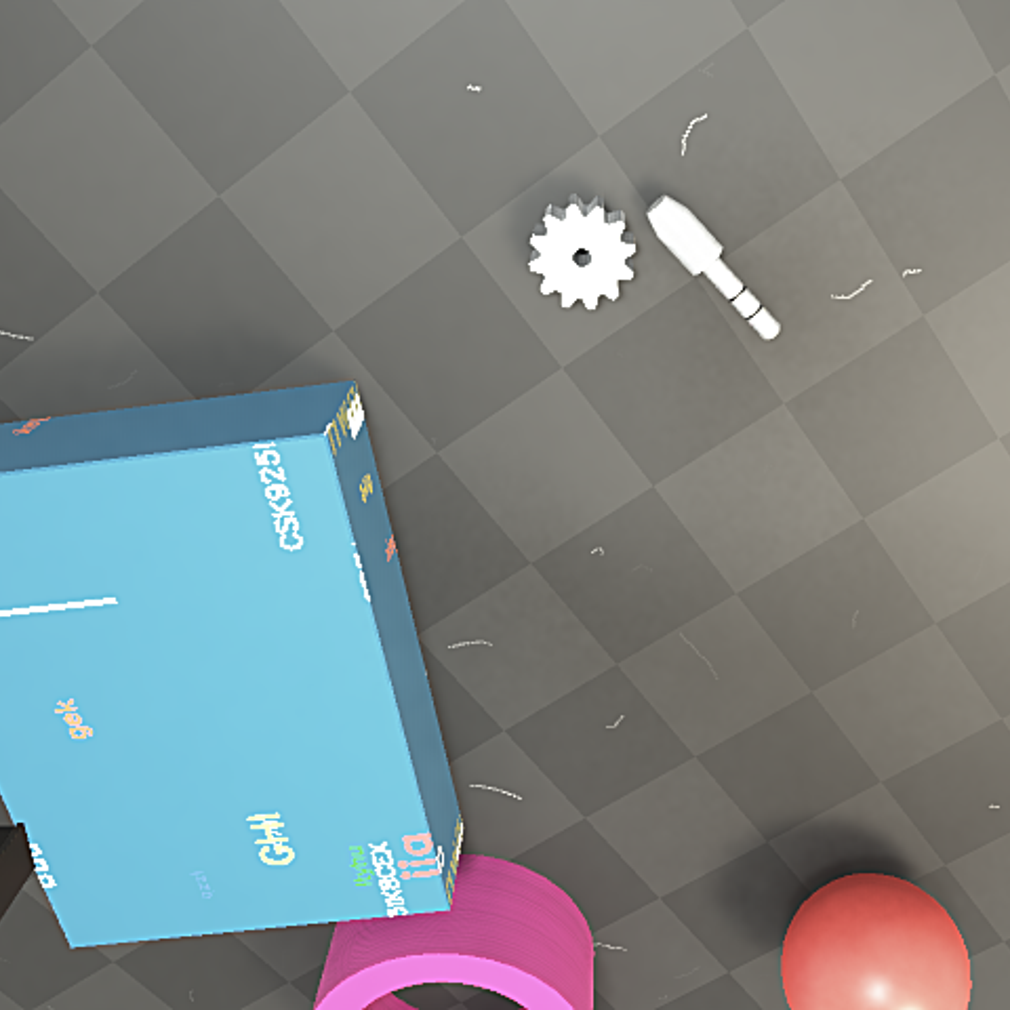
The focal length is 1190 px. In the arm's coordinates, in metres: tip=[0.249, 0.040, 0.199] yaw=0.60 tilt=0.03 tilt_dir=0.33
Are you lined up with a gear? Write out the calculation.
Gear: at (581, 268)
Where the gripper would land: (588, 241)
Gap right in the image ≈ -0.001 m
Gap up in the image ≈ -0.004 m
Image right, in the arm's axes = (cos(yaw), sin(yaw)) = (cos(0.60), sin(0.60)) = (0.825, 0.565)
Image up, in the arm's axes = (-sin(yaw), cos(yaw)) = (-0.565, 0.825)
Move = gap right · image right + gap up · image up = -0.001 · (0.825, 0.565) + (-0.004) · (-0.565, 0.825) = (0.001, -0.004) m
Goal = tip + move = (0.249, 0.040) + (0.001, -0.004) = (0.250, 0.036) m
Length of the move = √(0.001² + (-0.004)²) = 0.004 m
Lined up (within 0.02 m)? 0.004 < 0.02, so yes
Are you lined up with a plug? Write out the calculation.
Plug: at (705, 259)
Where the gripper would land: (588, 241)
Gap right in the image ≈ 0.033 m
Gap up in the image ≈ -0.002 m
Image right, in the arm's axes = (cos(yaw), sin(yaw)) = (cos(0.60), sin(0.60)) = (0.825, 0.565)
Image up, in the arm's axes = (-sin(yaw), cos(yaw)) = (-0.565, 0.825)
Move = gap right · image right + gap up · image up = 0.033 · (0.825, 0.565) + (-0.002) · (-0.565, 0.825) = (0.028, 0.017) m
Goal = tip + move = (0.249, 0.040) + (0.028, 0.017) = (0.277, 0.057) m
Length of the move = √(0.028² + 0.017²) = 0.033 m
Lined up (within 0.02 m)? 0.033 ≥ 0.02, so no
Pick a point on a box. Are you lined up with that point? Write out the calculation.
Box: at (198, 665)
Where the gripper would land: (588, 241)
Gap right in the image ≈ -0.118 m
Gap up in the image ≈ -0.119 m
Image right, in the arm's axes = (cos(yaw), sin(yaw)) = (cos(0.60), sin(0.60)) = (0.825, 0.565)
Image up, in the arm's axes = (-sin(yaw), cos(yaw)) = (-0.565, 0.825)
Move = gap right · image right + gap up · image up = -0.118 · (0.825, 0.565) + (-0.119) · (-0.565, 0.825) = (-0.030, -0.165) m
Goal = tip + move = (0.249, 0.040) + (-0.030, -0.165) = (0.219, -0.125) m
Length of the move = √((-0.030)² + (-0.165)²) = 0.168 m
Lined up (within 0.02 m)? 0.168 ≥ 0.02, so no
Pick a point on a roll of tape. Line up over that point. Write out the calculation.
Roll of tape: at (470, 943)
Where the gripper would land: (588, 241)
Gap right in the image ≈ -0.041 m
Gap up in the image ≈ -0.234 m
Image right, in the arm's axes = (cos(yaw), sin(yaw)) = (cos(0.60), sin(0.60)) = (0.825, 0.565)
Image up, in the arm's axes = (-sin(yaw), cos(yaw)) = (-0.565, 0.825)
Move = gap right · image right + gap up · image up = -0.041 · (0.825, 0.565) + (-0.234) · (-0.565, 0.825) = (0.098, -0.216) m
Goal = tip + move = (0.249, 0.040) + (0.098, -0.216) = (0.347, -0.176) m
Length of the move = √(0.098² + (-0.216)²) = 0.237 m
Lined up to begin with (within 0.02 m)? 0.237 ≥ 0.02, so no
